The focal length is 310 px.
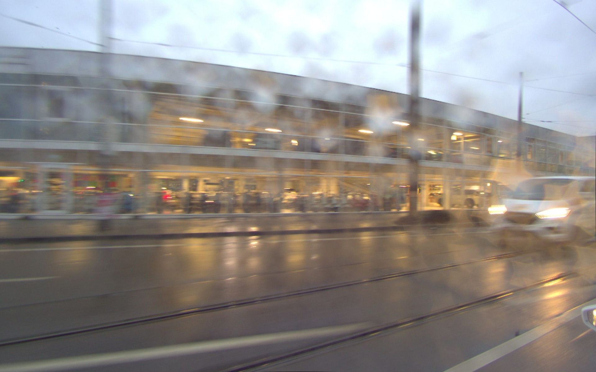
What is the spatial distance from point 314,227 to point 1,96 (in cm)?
1841

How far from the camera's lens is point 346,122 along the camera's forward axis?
21686 mm

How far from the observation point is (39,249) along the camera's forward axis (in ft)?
43.0

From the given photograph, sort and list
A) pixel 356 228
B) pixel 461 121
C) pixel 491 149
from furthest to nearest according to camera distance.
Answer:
pixel 491 149 > pixel 461 121 > pixel 356 228

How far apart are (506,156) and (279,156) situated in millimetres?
19877

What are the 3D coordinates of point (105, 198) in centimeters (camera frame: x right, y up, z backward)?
(-670, -34, -1050)

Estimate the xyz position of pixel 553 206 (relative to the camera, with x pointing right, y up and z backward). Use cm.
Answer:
(703, -49, -848)

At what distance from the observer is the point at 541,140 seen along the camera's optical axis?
28076 millimetres

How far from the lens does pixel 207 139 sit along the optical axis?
48.1ft

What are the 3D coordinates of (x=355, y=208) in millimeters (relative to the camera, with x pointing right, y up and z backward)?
(3145, -1115, -17385)

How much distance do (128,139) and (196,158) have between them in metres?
3.16

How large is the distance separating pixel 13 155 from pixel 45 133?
275 cm

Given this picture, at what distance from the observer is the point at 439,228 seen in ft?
44.6

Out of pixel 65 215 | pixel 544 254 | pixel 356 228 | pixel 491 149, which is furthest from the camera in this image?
pixel 491 149

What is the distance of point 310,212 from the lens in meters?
16.2

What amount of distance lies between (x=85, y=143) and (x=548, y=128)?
3644 centimetres

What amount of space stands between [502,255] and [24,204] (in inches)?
722

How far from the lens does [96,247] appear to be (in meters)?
10.1

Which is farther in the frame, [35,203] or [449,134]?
[449,134]

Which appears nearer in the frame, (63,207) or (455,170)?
(63,207)

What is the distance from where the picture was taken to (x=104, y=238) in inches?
413

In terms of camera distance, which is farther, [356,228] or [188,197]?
[188,197]

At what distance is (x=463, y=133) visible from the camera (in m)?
25.9
